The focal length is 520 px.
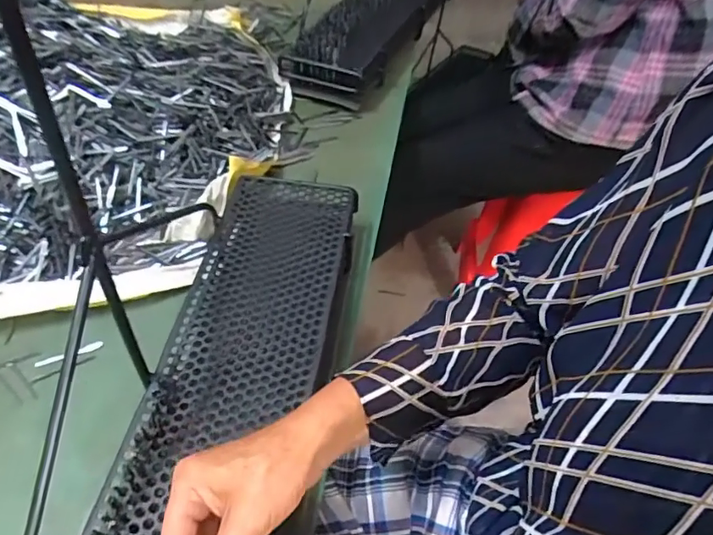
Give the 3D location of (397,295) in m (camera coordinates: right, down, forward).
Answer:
(0.112, 0.085, 1.515)

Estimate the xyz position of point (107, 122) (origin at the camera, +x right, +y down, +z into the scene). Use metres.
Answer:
(-0.351, -0.201, 0.735)

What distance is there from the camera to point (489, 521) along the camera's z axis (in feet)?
1.363

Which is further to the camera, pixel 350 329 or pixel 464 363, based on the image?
pixel 350 329

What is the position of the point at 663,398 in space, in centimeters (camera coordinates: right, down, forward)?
(14.7, 6.4, 26.0)

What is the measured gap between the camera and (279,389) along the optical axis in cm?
45.5

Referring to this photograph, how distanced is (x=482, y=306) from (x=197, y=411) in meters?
0.249

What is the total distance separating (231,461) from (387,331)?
1.213 m

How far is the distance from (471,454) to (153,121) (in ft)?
1.994

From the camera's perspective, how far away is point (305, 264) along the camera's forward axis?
563 millimetres

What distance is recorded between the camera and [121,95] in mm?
770

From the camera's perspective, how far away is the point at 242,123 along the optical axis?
0.795 m

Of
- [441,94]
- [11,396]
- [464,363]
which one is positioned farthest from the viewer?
[441,94]

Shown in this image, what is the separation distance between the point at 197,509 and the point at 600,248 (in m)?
0.287

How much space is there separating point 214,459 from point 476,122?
0.939m

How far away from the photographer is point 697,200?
10.31 inches

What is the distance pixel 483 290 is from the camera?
40.4 cm

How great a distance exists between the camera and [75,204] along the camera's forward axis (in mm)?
316

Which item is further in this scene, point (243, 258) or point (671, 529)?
point (243, 258)

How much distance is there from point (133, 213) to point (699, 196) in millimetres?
581

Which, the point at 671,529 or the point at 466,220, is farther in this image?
the point at 466,220

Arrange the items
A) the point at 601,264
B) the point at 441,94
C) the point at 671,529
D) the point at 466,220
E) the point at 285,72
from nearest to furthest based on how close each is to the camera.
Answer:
the point at 671,529 < the point at 601,264 < the point at 285,72 < the point at 441,94 < the point at 466,220

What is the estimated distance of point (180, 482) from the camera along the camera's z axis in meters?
0.298
